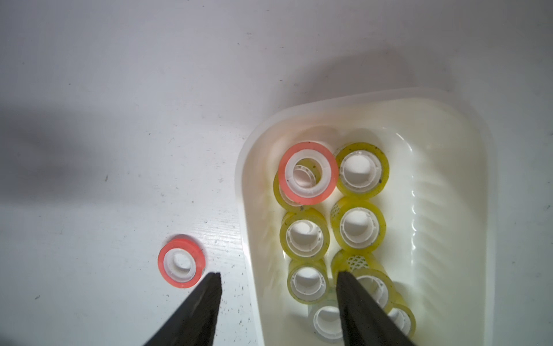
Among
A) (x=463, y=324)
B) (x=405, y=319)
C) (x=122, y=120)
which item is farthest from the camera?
(x=122, y=120)

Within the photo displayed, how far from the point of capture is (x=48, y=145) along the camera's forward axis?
22.3cm

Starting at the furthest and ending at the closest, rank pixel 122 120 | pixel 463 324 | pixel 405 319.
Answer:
pixel 122 120 → pixel 405 319 → pixel 463 324

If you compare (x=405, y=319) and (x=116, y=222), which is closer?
(x=405, y=319)

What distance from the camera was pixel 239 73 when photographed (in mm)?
188

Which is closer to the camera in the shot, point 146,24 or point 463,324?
point 463,324

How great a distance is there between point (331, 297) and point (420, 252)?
0.095m

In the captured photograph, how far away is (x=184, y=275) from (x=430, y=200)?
26.4 centimetres

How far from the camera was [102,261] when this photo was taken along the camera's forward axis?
0.788ft

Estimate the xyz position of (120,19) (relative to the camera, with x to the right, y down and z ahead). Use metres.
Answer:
(-0.154, -0.141, 0.193)

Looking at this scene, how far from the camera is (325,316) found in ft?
0.671

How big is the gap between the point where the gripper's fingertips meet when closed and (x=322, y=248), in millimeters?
106

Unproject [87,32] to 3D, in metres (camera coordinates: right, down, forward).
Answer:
(-0.193, -0.133, 0.198)

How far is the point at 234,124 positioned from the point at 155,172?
4.08 inches

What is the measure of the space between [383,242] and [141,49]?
0.999 ft

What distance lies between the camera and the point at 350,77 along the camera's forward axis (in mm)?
178

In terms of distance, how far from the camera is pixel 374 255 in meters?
0.199

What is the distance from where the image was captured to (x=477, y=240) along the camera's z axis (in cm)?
12.9

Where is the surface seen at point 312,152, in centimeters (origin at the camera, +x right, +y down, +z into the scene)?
(3.3, -1.6, 17.2)

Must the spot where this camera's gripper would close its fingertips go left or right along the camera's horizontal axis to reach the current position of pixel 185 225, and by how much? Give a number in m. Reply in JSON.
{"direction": "left", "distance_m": 0.102}

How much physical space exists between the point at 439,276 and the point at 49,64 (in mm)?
429

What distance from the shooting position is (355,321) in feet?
0.246

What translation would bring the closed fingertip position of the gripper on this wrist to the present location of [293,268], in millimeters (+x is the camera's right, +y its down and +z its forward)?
(17, 40, 100)

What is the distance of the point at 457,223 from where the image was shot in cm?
14.4

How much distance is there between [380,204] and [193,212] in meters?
0.197

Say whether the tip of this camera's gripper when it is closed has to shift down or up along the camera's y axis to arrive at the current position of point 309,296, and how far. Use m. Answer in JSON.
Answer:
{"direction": "down", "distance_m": 0.069}
